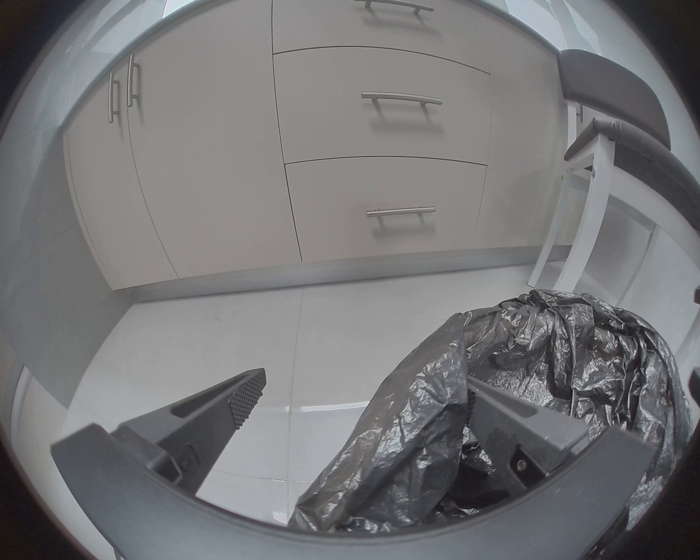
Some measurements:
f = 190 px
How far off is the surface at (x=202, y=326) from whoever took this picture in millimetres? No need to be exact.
426
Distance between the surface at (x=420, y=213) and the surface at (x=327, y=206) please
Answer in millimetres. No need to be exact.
208
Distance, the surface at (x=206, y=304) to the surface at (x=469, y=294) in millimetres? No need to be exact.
791
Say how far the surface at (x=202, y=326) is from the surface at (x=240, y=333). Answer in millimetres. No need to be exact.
139
